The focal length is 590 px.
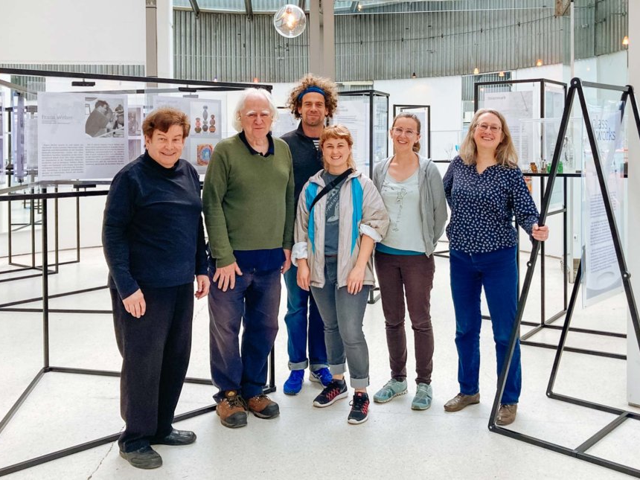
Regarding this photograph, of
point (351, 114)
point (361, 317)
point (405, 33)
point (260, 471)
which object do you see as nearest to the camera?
point (260, 471)

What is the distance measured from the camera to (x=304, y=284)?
10.2 feet

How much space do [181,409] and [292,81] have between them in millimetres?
10621

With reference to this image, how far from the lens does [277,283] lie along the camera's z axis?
3.18 m

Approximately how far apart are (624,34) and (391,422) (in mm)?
4321

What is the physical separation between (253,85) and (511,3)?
27.8 ft

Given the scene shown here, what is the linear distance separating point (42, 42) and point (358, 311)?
580cm

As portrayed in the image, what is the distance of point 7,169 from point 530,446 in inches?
116

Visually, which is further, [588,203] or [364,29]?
[364,29]

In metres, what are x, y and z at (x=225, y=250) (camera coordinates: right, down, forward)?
(-0.46, 0.05, 2.92)

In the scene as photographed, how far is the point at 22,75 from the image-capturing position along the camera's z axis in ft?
10.3

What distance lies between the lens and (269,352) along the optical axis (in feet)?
10.7

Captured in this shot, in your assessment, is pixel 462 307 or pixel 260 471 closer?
pixel 260 471

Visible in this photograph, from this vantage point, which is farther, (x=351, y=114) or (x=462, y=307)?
(x=351, y=114)

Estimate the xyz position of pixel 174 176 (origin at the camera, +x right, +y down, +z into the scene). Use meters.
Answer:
(-0.66, -0.29, 2.71)

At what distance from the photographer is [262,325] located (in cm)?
318

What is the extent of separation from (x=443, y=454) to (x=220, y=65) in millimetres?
11473

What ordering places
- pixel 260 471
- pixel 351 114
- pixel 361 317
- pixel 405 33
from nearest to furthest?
pixel 260 471 → pixel 361 317 → pixel 351 114 → pixel 405 33

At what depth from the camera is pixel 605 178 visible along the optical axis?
280 cm

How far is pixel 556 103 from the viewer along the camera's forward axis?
19.8 ft

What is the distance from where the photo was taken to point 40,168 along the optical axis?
10.3 feet

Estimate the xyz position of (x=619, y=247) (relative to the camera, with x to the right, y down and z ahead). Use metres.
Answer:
(1.34, 0.03, 2.62)

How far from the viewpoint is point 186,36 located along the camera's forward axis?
12677mm
